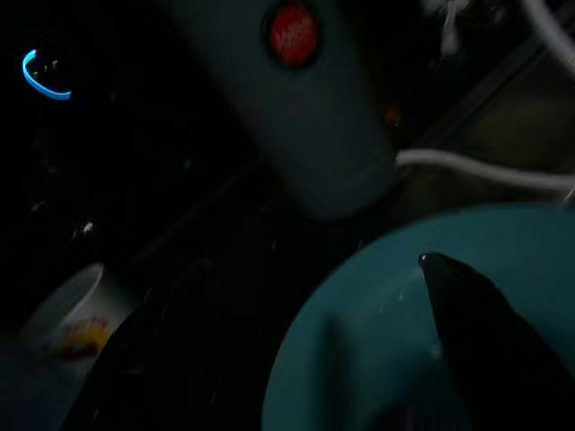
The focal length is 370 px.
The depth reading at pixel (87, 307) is 30.0 cm.
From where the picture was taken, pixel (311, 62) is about 26.4 cm away.
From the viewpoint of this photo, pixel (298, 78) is 26.8 cm away.
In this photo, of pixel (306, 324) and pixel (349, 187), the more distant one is pixel (349, 187).
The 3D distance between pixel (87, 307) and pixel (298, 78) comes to 25.1 cm.
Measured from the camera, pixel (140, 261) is 39.2 cm away.
